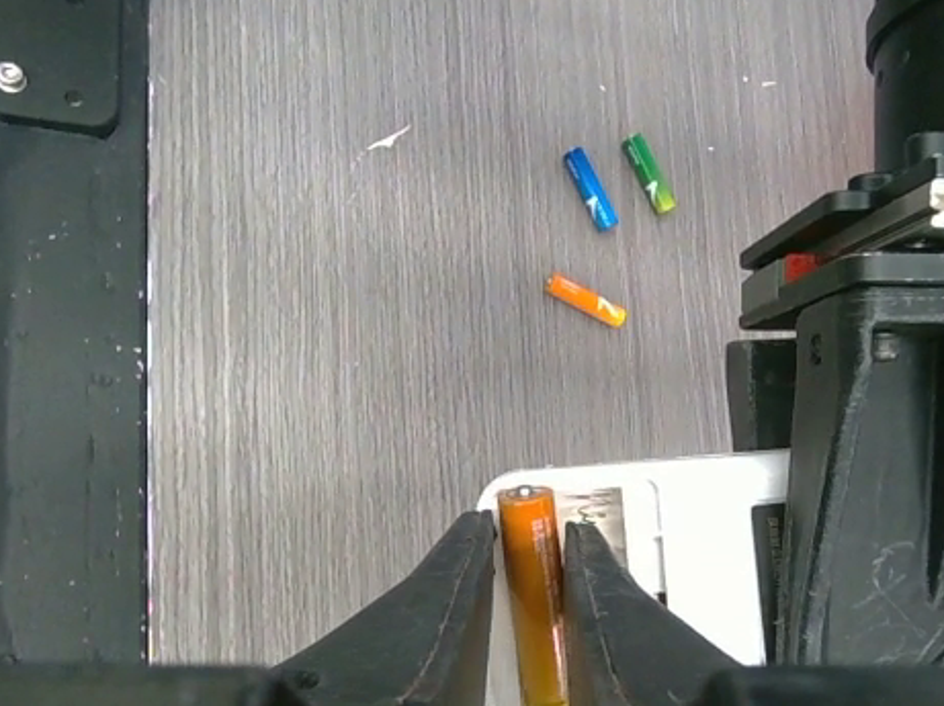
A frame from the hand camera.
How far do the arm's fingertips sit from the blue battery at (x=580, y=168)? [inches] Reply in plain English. Straight-line range from the fingertips to the blue battery at (x=580, y=168): 11.4 in.
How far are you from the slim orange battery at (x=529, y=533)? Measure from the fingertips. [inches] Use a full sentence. The distance separating the slim orange battery at (x=529, y=533) from the fingertips is 0.7 in.
